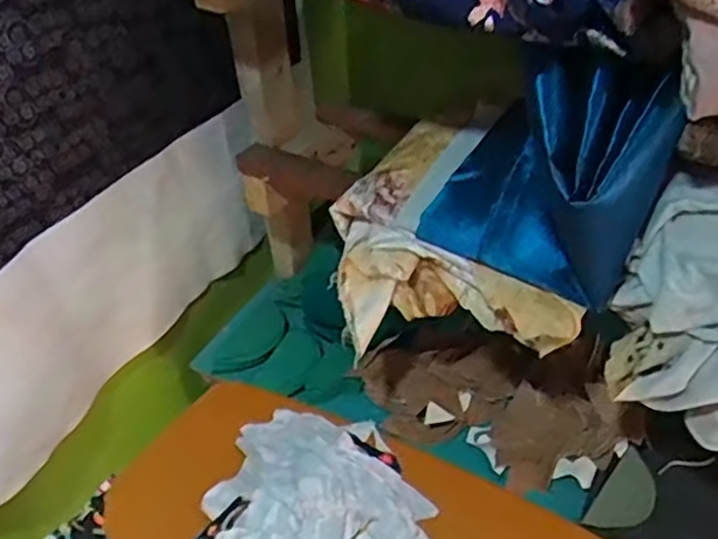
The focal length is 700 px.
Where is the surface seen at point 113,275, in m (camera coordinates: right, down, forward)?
(-0.280, 0.007, 0.818)

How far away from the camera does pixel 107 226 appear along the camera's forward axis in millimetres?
793

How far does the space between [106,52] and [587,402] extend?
62.8 cm

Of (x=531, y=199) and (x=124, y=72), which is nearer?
(x=531, y=199)

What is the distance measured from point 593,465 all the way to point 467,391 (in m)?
0.162

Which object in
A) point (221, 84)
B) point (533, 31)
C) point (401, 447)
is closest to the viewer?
point (533, 31)

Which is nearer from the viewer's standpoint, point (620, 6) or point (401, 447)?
point (620, 6)

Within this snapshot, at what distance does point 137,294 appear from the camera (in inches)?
33.80

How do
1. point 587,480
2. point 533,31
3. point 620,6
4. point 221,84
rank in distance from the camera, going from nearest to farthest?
point 620,6 < point 533,31 < point 587,480 < point 221,84

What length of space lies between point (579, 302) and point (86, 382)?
558mm

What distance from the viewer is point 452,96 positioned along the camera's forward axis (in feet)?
2.723

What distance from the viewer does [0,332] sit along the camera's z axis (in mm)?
689

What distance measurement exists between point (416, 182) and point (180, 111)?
0.329 metres

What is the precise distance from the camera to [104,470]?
92.2 cm

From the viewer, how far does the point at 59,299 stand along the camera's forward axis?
75.3 cm

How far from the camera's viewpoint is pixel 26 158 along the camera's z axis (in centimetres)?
67.4

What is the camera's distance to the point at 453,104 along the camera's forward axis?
826 millimetres

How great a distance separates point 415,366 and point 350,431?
15.3 centimetres

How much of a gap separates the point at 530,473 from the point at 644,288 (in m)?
0.285

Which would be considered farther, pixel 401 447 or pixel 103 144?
pixel 103 144

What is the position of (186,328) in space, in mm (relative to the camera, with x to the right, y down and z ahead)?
(-240, 83, 995)

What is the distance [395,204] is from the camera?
2.101 ft

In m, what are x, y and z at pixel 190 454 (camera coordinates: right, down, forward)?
(-0.160, 0.176, 0.679)
